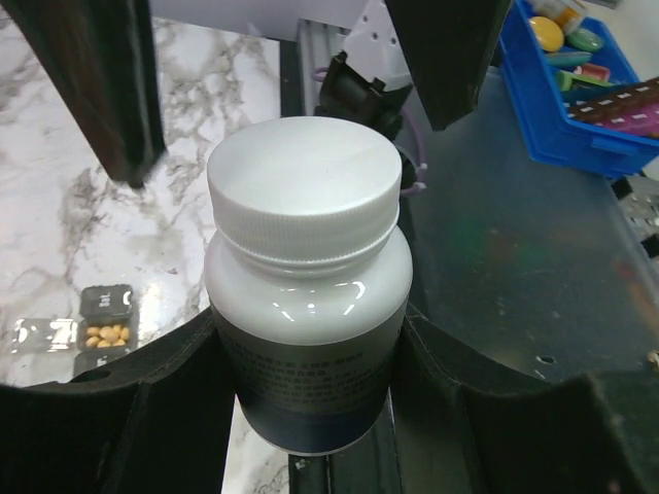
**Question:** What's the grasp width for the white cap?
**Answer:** Around 35 mm.

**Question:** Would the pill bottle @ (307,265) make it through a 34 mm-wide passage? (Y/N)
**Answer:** N.

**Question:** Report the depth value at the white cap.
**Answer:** Around 72 mm.

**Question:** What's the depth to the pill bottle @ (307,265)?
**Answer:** Around 74 mm.

